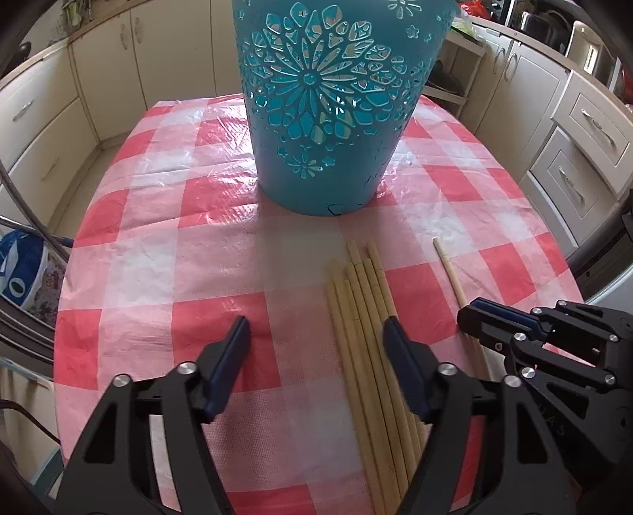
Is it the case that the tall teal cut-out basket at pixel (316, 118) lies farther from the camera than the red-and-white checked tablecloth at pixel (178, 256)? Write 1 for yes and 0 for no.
0
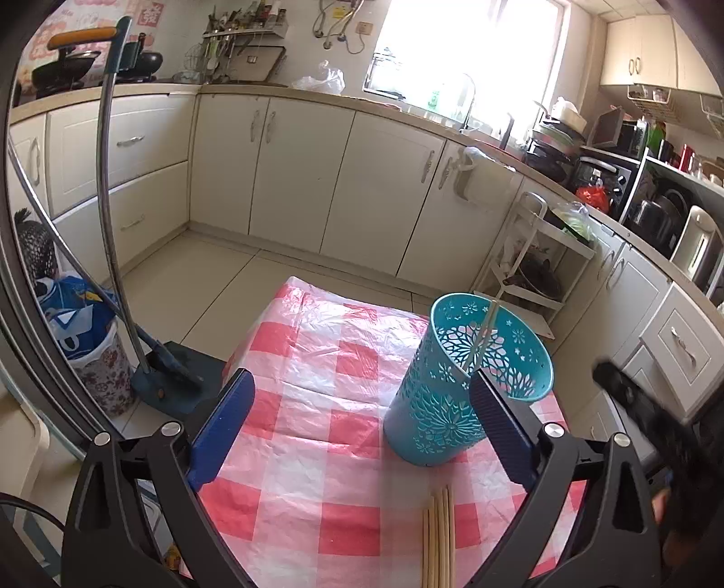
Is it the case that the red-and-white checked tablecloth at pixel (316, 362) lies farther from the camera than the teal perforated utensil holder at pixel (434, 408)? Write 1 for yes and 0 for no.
1
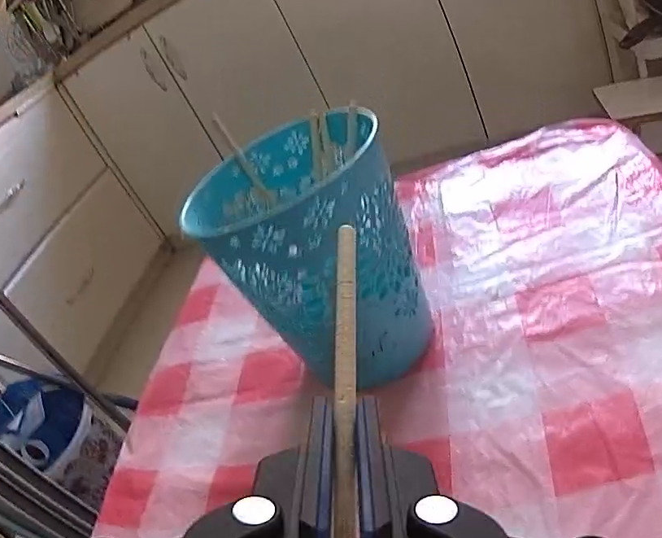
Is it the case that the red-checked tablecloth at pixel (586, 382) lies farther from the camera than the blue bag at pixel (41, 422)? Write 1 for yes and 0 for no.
0
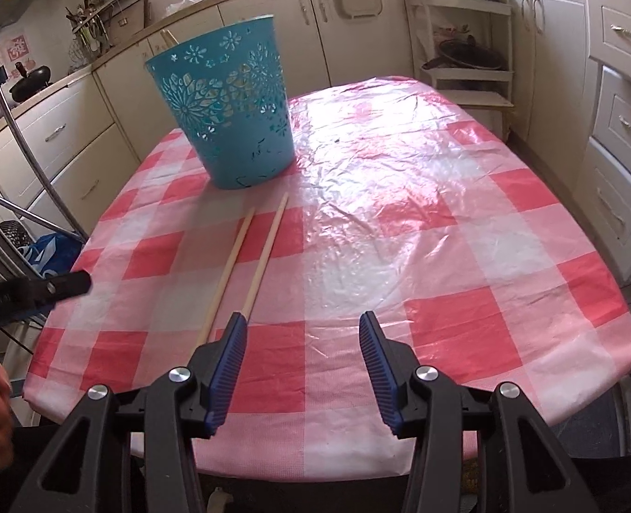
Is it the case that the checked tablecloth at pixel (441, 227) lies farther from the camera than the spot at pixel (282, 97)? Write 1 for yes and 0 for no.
0
